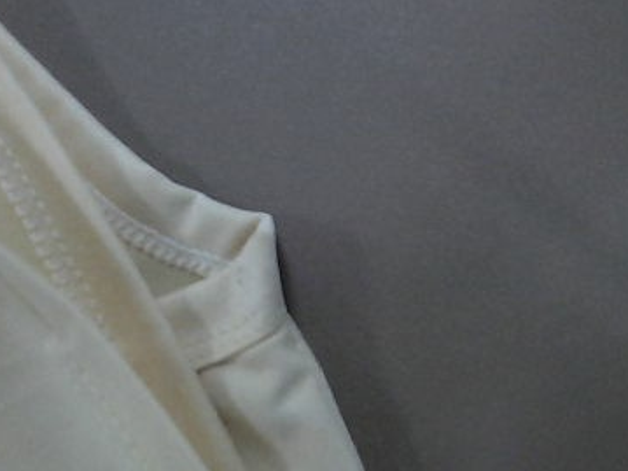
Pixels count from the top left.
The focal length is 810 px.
What is the distance between the camera and the point at <357, 309>?
roughly 16.9 cm

I want to know how far the point at <42, 25> is from the camera.
roughly 18.7 cm

Quick one: depth of the point at <312, 330>?
roughly 16.9 cm

What's the 3D distance the point at <308, 249> to the point at <42, 25>?
roughly 8.2 cm

How far does the point at <474, 398> lie from the point of view of this shot?
roughly 16.3 cm

